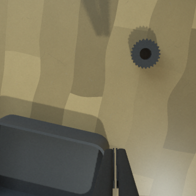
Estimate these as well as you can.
Q: How far off is the spot at pixel (70, 1) from the tray @ (40, 166)? Measure in m.
A: 0.190 m
Q: Quick one: depth of the gear @ (153, 53)? Measure in m.
A: 0.198 m
Q: does the tray @ (40, 166) sit closer to the lens than the spot at pixel (181, 106) does
Write 1 for yes and 0 for no.
A: 0
Q: how far away is the spot at pixel (62, 181) from the camera in this shot
Measure in m.
A: 0.259 m
